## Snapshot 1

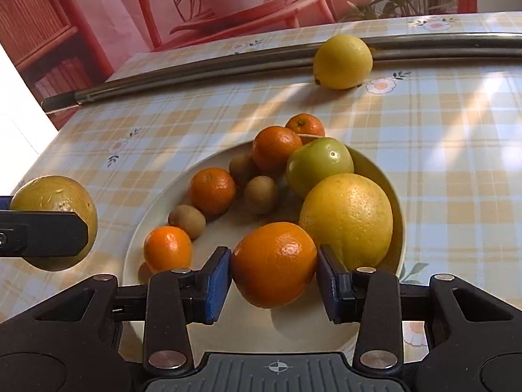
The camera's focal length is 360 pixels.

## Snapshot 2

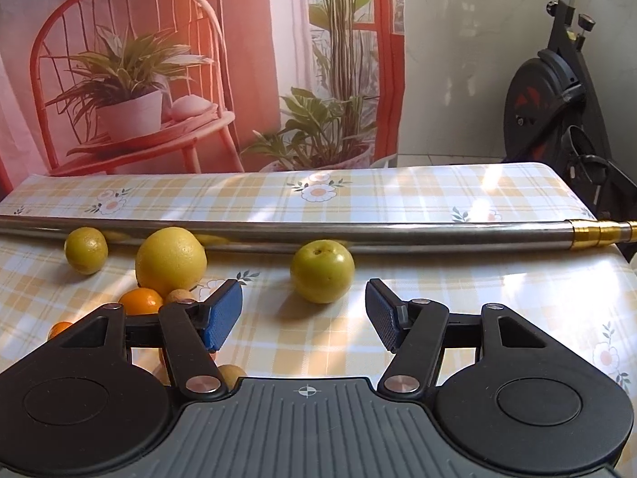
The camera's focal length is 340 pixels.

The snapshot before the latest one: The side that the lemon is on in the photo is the right.
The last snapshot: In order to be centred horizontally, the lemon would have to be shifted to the right.
